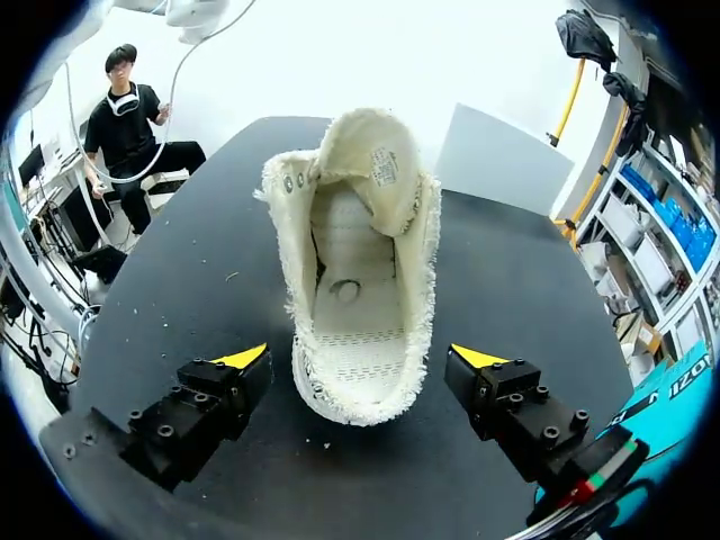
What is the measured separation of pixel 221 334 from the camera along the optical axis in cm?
14.5

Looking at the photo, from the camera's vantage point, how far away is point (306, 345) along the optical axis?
0.105 m

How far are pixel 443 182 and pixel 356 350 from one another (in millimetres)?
295

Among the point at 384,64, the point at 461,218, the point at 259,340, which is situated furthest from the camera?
the point at 384,64

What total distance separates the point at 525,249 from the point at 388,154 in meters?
0.262

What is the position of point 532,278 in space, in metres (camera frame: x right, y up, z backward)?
(0.214, -0.014, -0.240)

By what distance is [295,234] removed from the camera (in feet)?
0.415

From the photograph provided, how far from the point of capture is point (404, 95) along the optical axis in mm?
1159

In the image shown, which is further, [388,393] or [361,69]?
[361,69]

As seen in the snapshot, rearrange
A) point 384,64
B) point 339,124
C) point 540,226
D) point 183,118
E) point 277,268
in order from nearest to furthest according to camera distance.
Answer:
point 339,124 < point 277,268 < point 540,226 < point 384,64 < point 183,118

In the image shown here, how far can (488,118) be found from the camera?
252mm

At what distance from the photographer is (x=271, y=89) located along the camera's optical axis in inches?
43.47

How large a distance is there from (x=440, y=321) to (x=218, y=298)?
180mm

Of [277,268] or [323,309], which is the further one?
[277,268]

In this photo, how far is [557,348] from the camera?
174mm

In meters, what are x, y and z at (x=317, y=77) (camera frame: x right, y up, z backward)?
(-0.258, 1.137, -1.070)

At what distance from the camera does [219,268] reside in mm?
183

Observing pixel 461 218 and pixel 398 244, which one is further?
pixel 461 218

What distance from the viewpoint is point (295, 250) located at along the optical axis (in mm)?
123

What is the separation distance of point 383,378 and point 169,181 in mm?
2024

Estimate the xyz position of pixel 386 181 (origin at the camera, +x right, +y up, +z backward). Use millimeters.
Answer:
(17, 57, -152)

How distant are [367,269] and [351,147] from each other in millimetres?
96

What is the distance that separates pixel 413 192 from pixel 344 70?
4.735 ft
